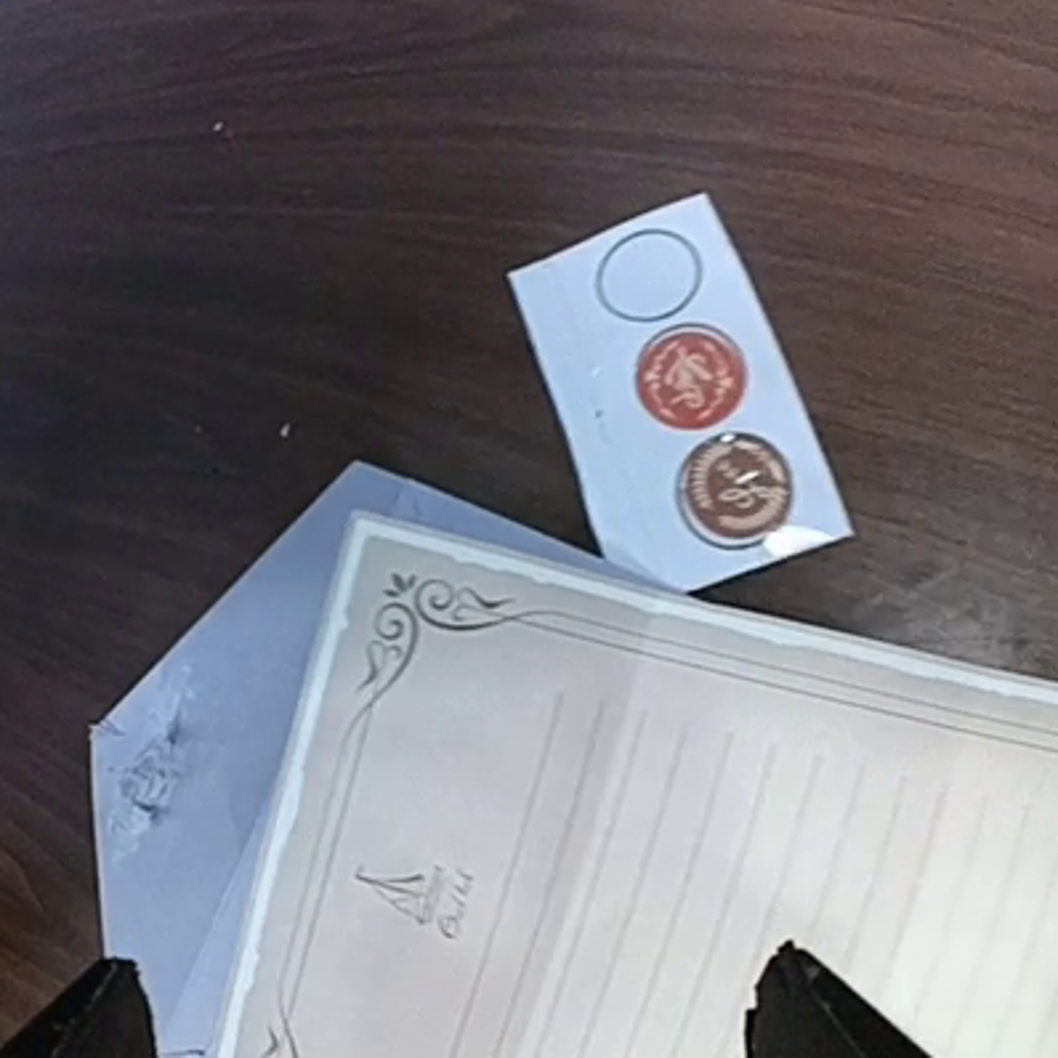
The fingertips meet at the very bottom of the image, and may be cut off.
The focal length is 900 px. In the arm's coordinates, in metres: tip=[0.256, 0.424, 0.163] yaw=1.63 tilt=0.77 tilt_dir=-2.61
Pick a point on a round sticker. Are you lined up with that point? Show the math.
Round sticker: at (687, 365)
Spot straight below the gripper: (680, 864)
Offset right in the picture ≈ 0.012 m
Offset up in the picture ≈ 0.138 m
Picture right, in the arm's axes = (cos(yaw), sin(yaw)) = (cos(1.63), sin(1.63)) = (-0.059, 0.998)
Picture up, in the arm's axes = (-sin(yaw), cos(yaw)) = (-0.998, -0.059)
Move = offset right × picture right + offset up × picture up = 0.012 × (-0.059, 0.998) + 0.138 × (-0.998, -0.059) = (-0.138, 0.004) m
Target = tip + move = (0.256, 0.424) + (-0.138, 0.004) = (0.118, 0.428) m
Length of the move = √((-0.138)² + 0.004²) = 0.138 m
Lined up (within 0.02 m)? 0.138 ≥ 0.02, so no
